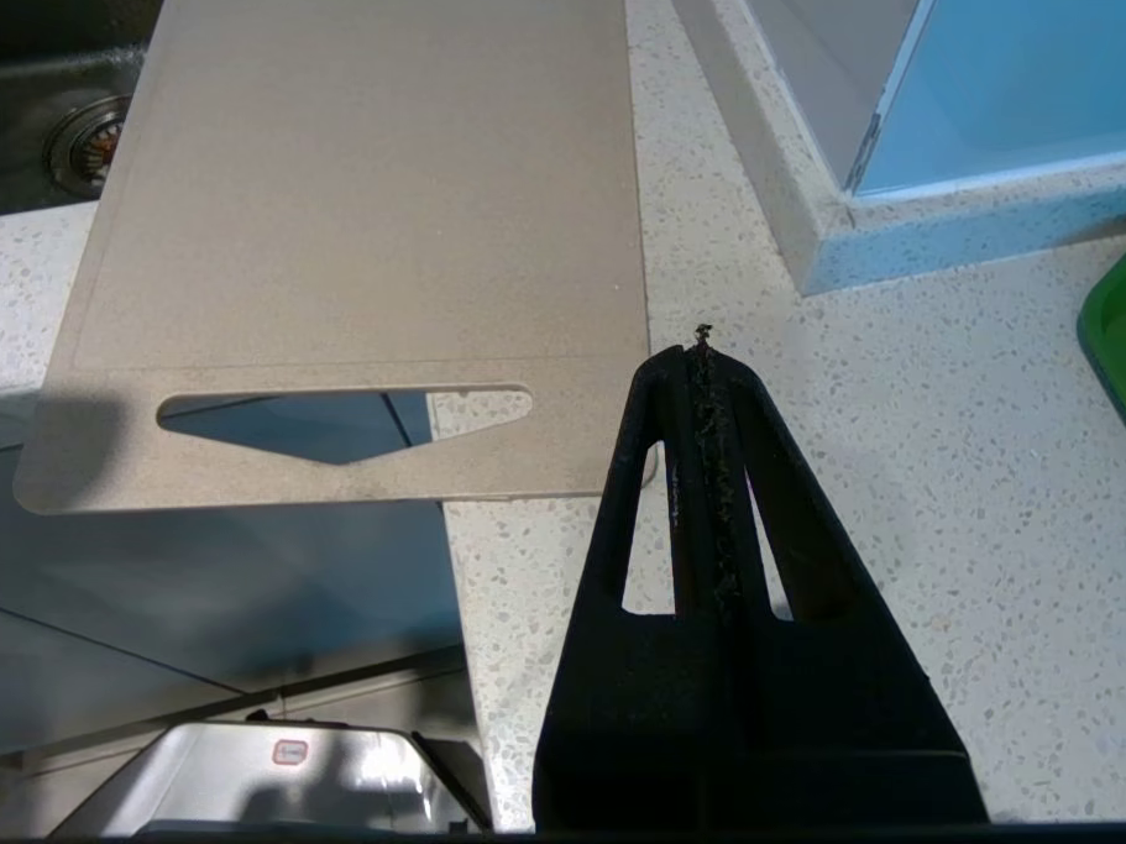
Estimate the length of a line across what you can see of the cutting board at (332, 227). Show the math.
Physical span ≈ 25.1 cm
Edges: (89, 235), (639, 217)
Span in the image = √((639 - 89)² + (235 - 217)²) = 550 px
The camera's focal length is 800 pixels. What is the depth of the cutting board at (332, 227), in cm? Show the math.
Depth = focal length · physical span / span in the image = 800 · 25.1 / 550 = 36.5 cm
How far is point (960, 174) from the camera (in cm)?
33.3
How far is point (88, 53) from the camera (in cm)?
68.4
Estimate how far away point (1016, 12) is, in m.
0.261
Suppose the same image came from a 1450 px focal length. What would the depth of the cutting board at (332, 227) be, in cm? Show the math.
Depth = focal length · physical span / span in the image = 1450 · 25.1 / 550 = 66.2 cm
